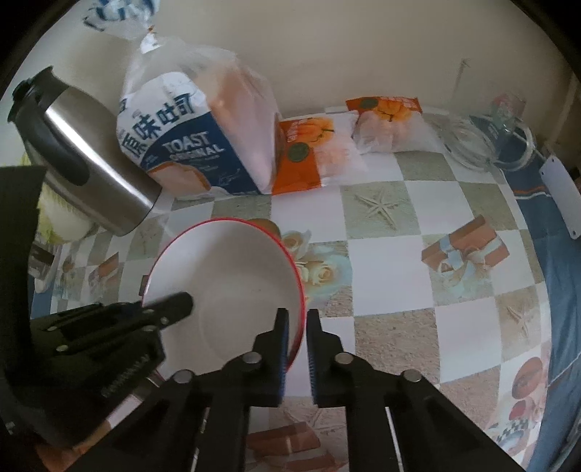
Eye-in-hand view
Camera-to-spot at <392, 244> range in metres? Leave out the unit. 0.172
Need depth of the spot at <146, 133> from the camera. Measure in metres. Leave out the unit. 0.130
Give an estimate of the distance between the spot at <307, 327> and the spot at <143, 216>. Measure in metres. Leave out the unit. 0.272
Is the spot at <332, 348> in front of the spot at <336, 123>, as seen from the camera? Yes.
If you measured straight from the spot at <146, 133> to the spot at <332, 348> with a ruler, what would you get in metres? Leave out the unit. 0.197
The spot at <307, 327> vs the spot at <143, 216>, which is nearer the lens? spot at <307, 327>
How much distance separates the camera from the spot at <269, 151> in metres? Leave out the unit. 0.186
